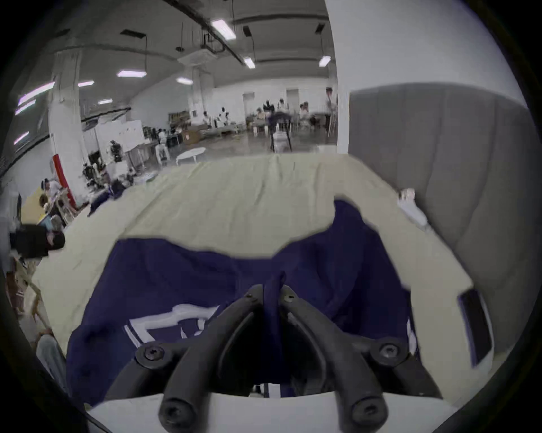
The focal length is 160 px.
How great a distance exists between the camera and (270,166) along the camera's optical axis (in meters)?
0.68

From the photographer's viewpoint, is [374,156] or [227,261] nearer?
[227,261]

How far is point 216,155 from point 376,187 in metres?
3.62

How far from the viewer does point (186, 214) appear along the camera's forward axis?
16.38 inches

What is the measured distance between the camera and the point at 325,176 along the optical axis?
55.4cm

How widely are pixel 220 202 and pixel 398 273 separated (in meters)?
0.46

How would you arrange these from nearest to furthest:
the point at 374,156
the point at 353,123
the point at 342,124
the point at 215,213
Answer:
the point at 215,213 < the point at 374,156 < the point at 353,123 < the point at 342,124

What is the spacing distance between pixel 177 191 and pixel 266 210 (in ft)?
1.34

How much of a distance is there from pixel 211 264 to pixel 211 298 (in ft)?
0.23

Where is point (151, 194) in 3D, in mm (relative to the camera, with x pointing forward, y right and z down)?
(581, -529, -99)

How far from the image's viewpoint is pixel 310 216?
363 mm

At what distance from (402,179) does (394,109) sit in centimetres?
24.5

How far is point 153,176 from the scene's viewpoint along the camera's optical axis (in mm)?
817

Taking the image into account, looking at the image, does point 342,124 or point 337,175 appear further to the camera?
point 342,124

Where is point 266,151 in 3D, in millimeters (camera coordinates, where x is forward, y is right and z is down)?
(3142, -97, -1358)

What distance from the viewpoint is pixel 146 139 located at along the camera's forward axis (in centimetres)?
381.2

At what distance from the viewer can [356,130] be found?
679 mm

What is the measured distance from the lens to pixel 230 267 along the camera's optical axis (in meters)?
0.24

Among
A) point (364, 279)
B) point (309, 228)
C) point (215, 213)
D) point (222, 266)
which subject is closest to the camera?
point (364, 279)

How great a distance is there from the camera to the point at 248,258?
279 millimetres

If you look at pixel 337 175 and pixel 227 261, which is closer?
pixel 227 261

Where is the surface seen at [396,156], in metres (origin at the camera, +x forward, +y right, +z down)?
(0.405, 0.421, -0.203)

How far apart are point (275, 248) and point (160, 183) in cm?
72.9
